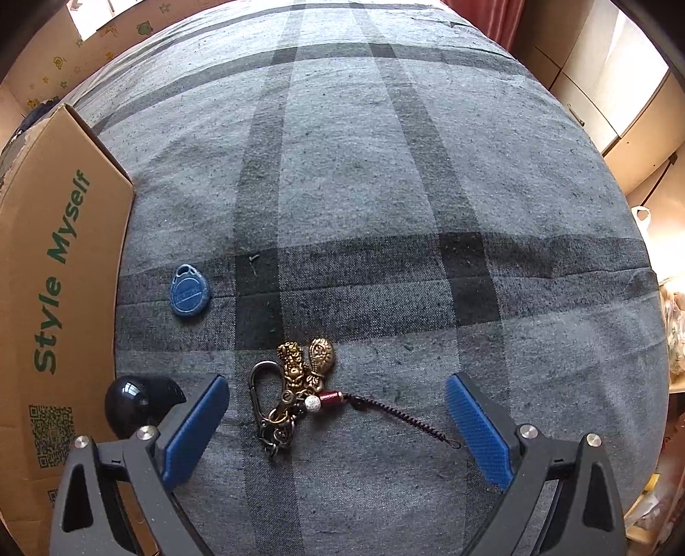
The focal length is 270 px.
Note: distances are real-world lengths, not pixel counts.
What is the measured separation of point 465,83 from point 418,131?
129 mm

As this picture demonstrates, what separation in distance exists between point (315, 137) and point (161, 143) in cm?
15.7

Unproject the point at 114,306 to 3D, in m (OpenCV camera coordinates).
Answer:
(-0.158, 0.016, 0.136)

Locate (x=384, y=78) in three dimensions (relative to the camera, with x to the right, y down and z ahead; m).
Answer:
(0.041, -0.197, 0.208)

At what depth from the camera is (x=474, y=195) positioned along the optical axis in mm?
155

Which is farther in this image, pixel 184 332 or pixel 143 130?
pixel 143 130

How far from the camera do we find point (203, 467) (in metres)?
0.105

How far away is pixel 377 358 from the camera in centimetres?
12.7

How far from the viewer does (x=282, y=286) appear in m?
0.139

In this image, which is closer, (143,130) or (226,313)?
(226,313)

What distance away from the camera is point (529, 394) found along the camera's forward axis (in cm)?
11.1

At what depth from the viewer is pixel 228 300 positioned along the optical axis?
0.138 m

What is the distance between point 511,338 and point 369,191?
0.388ft

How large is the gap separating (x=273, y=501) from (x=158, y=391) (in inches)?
3.26

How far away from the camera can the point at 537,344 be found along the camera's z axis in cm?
12.1

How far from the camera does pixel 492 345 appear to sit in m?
0.124

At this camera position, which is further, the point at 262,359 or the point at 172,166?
the point at 172,166

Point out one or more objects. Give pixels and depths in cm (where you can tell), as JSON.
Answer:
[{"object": "dark coiled cord", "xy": [403, 416]}, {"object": "round blue plastic key tag", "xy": [190, 295], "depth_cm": 13.7}, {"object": "glossy black ball", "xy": [126, 404], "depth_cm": 8.7}, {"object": "grey plaid bed cover", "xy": [388, 179], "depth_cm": 15.9}]
